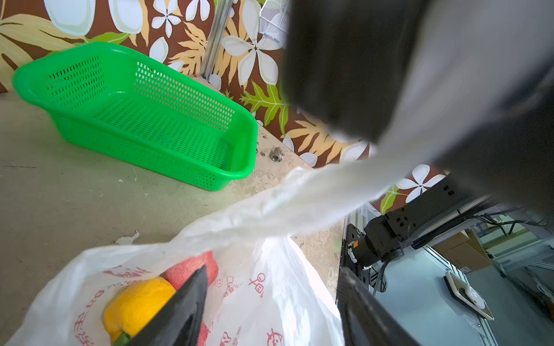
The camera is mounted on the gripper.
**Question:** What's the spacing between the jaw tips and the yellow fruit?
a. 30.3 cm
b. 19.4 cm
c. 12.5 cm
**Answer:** b

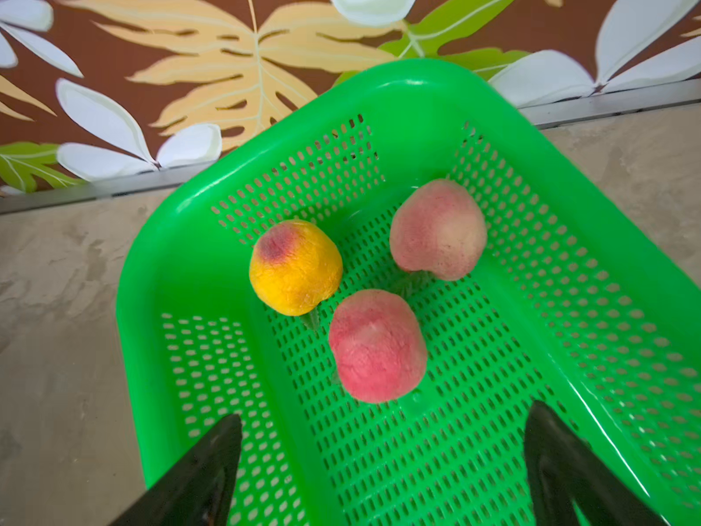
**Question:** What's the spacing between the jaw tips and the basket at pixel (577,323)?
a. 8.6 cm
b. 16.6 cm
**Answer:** b

